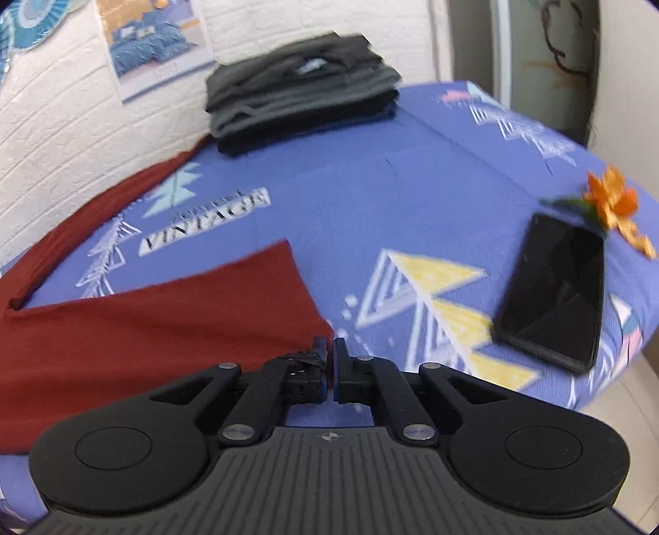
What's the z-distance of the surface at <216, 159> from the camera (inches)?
Around 17 in.

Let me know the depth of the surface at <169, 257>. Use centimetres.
About 28 cm from the camera.

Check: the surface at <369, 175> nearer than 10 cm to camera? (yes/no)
no

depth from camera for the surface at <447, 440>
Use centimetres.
5 cm.

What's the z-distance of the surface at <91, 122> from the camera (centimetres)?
Around 42 cm.

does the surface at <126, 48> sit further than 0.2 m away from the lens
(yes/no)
yes

